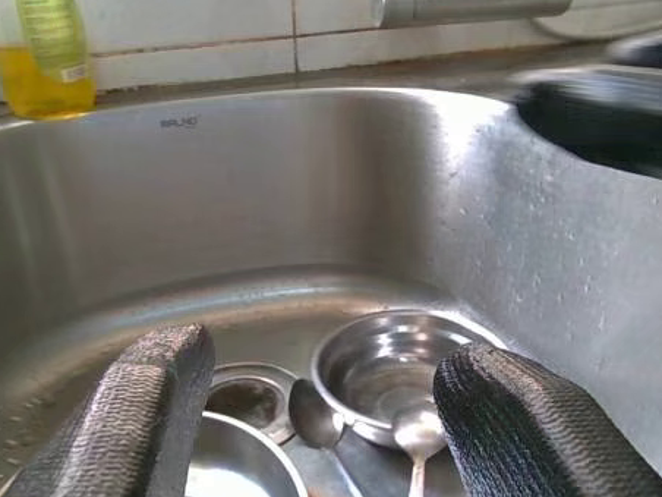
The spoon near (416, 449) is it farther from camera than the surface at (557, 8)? no
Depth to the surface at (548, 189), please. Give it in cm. around 40.0 cm
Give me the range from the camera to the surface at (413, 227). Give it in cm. around 51.5 cm
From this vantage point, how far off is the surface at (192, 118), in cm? around 49.4 cm
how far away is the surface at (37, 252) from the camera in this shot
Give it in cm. around 45.8 cm
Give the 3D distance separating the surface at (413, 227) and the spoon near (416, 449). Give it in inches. around 7.9 in
